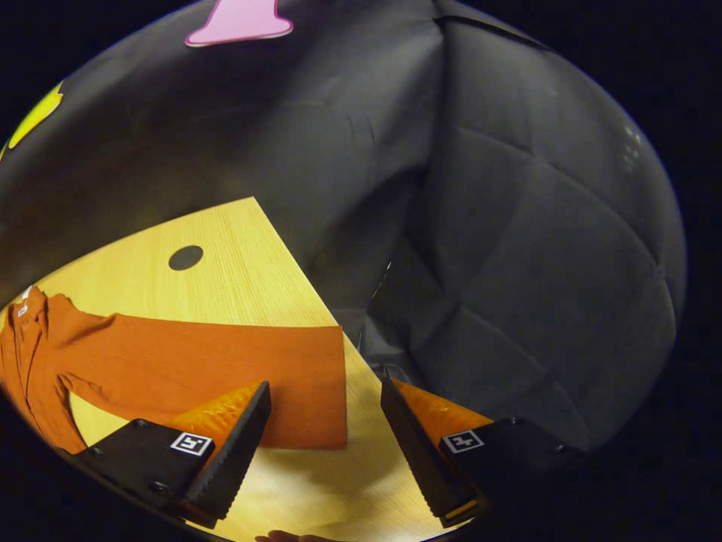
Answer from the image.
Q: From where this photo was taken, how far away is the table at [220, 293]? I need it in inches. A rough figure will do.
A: 9 inches.
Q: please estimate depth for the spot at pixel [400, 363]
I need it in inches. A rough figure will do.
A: 31 inches.
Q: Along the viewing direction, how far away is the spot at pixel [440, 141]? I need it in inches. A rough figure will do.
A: 15 inches.
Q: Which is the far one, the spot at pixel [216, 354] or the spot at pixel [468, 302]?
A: The spot at pixel [468, 302].
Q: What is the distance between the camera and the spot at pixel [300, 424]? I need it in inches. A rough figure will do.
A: 6 inches.
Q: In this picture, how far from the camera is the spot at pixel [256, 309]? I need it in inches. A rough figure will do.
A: 9 inches.
